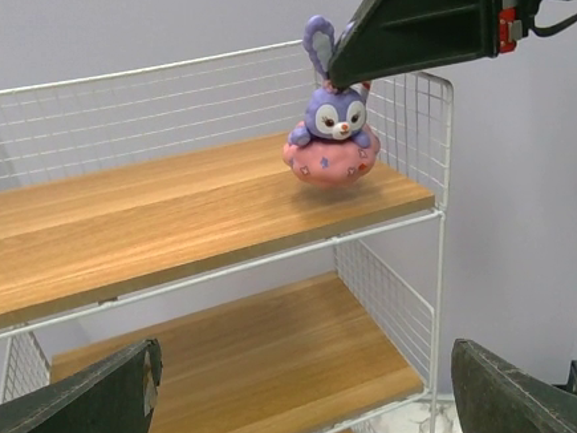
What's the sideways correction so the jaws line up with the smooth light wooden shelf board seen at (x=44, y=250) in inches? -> Left: 6.3 inches
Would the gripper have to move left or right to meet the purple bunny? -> Right
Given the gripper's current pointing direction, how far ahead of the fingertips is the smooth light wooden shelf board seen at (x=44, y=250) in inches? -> 5.1 inches
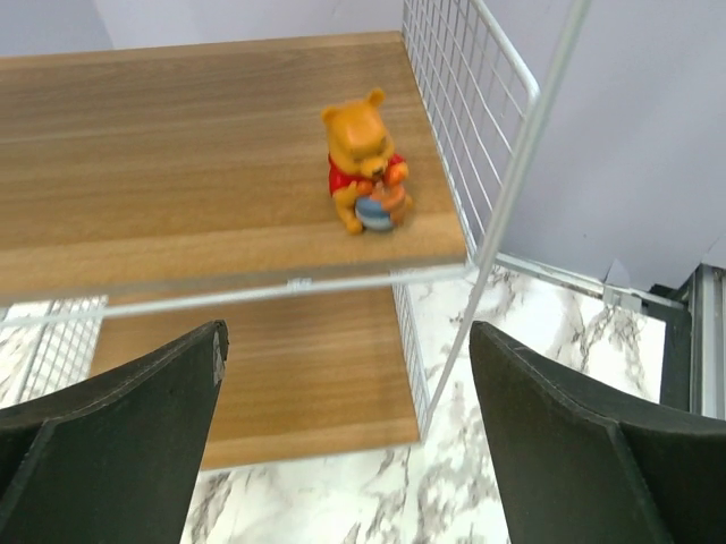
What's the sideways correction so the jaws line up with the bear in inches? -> Right: 0.2 inches
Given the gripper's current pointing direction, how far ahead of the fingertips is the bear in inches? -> 2.1 inches
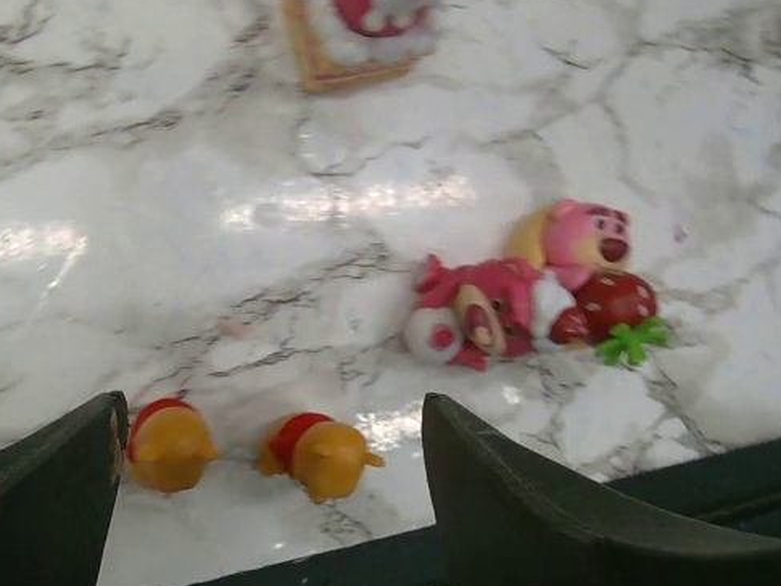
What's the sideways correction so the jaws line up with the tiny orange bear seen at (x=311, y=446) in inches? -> Right: 0.4 inches
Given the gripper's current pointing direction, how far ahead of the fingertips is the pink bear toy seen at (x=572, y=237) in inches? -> 4.1 inches
